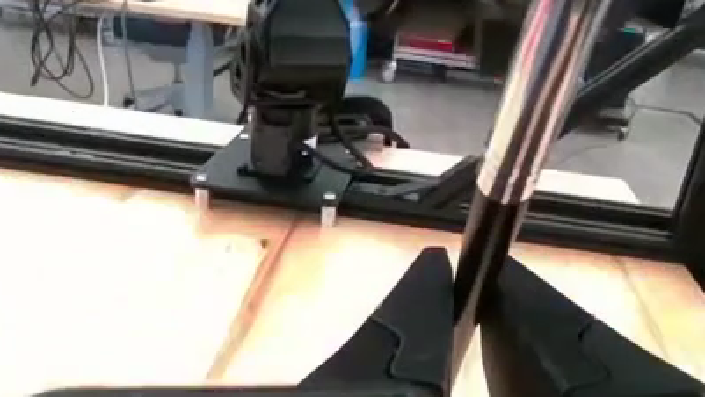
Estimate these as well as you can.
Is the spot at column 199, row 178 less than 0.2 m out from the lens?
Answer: Nope.
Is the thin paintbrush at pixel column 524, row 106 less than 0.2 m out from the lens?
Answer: Yep.
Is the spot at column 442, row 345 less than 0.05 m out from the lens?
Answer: Nope.
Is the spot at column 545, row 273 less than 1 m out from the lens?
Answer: Yep.
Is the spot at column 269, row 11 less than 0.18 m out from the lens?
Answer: Nope.
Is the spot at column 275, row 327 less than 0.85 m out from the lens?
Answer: Yep.
